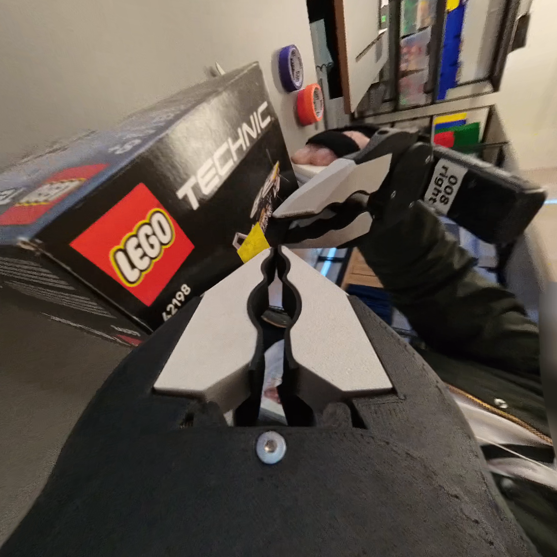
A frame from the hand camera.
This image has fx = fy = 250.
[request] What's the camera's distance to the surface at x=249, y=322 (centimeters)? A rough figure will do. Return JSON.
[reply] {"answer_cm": 8}
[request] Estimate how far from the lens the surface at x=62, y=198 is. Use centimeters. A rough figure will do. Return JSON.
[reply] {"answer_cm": 7}
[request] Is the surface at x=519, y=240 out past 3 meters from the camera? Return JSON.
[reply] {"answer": false}
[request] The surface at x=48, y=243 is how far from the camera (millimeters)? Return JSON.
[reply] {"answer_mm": 61}
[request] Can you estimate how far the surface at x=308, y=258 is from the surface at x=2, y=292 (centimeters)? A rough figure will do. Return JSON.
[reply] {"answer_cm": 242}
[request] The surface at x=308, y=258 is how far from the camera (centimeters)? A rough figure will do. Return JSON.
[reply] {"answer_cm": 251}
